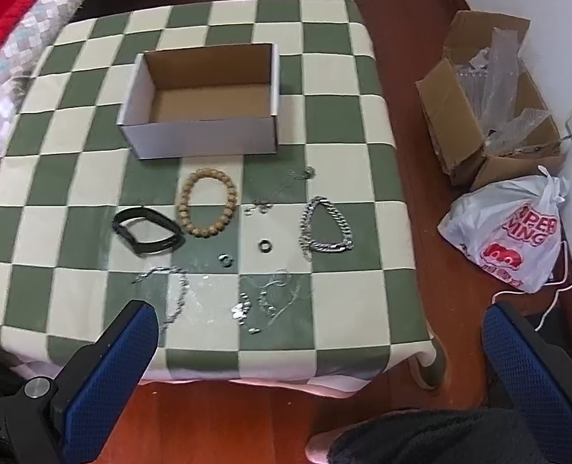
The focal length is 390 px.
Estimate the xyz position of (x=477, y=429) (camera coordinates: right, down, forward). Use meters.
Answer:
(0.189, 0.210, 0.326)

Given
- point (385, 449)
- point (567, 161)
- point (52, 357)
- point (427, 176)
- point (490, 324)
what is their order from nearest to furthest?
point (490, 324) → point (52, 357) → point (385, 449) → point (567, 161) → point (427, 176)

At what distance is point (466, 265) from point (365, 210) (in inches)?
22.22

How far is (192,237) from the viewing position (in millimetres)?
425

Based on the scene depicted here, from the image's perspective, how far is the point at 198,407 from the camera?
0.757 meters

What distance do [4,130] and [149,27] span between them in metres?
0.315

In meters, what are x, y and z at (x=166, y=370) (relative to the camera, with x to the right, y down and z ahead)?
(-0.126, 0.146, 0.376)

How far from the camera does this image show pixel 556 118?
778 millimetres

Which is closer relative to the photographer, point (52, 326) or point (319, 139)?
point (52, 326)

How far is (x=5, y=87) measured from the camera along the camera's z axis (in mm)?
518

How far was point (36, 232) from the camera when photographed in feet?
1.400

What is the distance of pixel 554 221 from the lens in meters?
0.654

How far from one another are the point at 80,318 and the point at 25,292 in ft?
0.303

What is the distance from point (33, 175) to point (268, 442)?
2.164 feet

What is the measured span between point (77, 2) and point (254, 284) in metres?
0.780

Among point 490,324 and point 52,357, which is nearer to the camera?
point 490,324

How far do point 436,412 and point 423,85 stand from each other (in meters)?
0.826

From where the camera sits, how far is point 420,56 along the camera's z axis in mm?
1136

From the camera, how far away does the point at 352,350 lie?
0.377 meters

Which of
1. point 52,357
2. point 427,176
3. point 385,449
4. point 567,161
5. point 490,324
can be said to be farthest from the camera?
point 427,176

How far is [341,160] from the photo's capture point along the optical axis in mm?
459

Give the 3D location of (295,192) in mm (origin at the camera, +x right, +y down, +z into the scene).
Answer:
(10, -45, 444)
